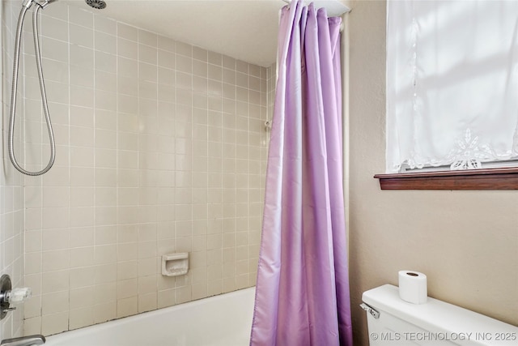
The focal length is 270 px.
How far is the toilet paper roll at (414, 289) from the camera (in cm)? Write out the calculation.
Edge pixels: (412, 271), (412, 303)
Actual span ~ 11.8 cm
Span in the image = 303 - 271 = 32 px
Distance from the camera = focal length * actual span / span in the image = 270 * 11.8 / 32 = 99.6 cm
